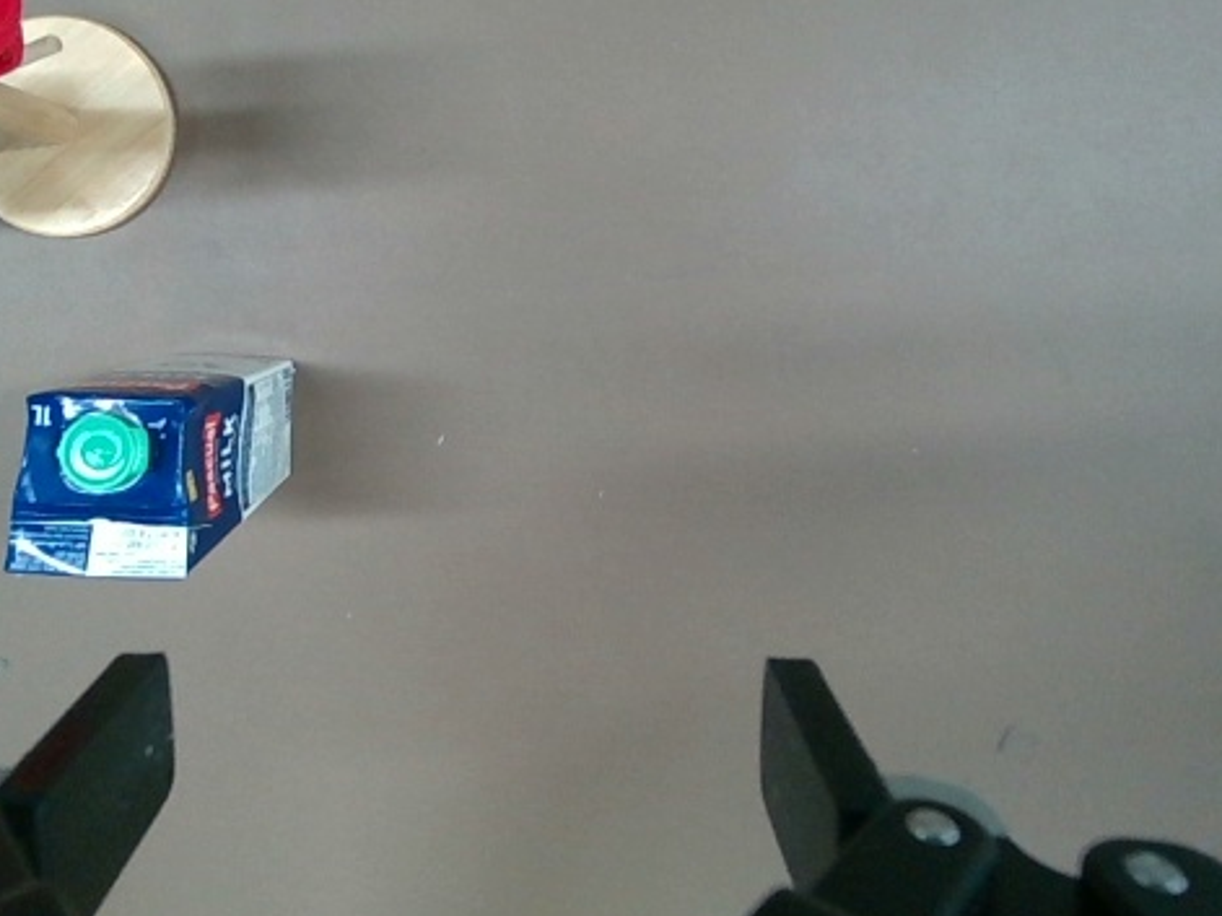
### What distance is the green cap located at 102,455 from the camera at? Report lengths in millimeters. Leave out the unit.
398

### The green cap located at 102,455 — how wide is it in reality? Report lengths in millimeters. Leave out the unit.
36

